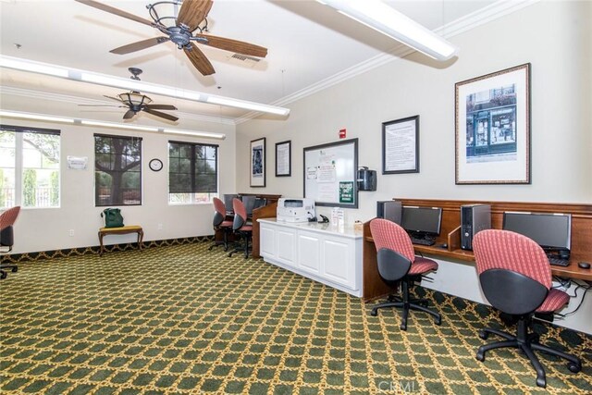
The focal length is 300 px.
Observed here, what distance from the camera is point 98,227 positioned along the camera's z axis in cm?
609

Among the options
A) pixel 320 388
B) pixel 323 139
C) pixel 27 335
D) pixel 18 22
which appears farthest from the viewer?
pixel 323 139

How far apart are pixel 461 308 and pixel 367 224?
1.33m

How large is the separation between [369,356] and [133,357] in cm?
184

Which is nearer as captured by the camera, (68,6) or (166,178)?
(68,6)

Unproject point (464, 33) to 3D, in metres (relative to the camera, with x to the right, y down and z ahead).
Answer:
(1.84, -1.78, 3.25)

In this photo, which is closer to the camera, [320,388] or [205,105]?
[320,388]

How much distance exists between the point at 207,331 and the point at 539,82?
3788mm

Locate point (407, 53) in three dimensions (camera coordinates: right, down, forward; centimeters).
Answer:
(141, -182, 377)

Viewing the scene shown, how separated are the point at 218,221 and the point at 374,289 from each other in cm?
368

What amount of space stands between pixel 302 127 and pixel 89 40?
11.0 ft

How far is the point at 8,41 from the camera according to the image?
12.1 ft

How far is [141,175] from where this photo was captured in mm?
6574

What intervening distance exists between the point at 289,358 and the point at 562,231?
7.99 ft

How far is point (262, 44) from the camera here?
3828 mm

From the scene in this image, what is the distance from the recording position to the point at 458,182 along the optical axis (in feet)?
10.8

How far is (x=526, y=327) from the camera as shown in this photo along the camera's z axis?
7.51 ft

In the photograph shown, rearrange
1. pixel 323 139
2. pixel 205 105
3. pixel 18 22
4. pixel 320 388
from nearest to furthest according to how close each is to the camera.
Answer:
pixel 320 388 < pixel 18 22 < pixel 323 139 < pixel 205 105

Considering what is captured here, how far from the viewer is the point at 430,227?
3.33m

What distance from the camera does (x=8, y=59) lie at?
8.26 ft

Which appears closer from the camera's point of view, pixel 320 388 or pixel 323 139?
pixel 320 388

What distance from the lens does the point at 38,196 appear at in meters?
5.55

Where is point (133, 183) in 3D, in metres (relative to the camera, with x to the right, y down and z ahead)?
(-3.54, -0.30, 6.50)
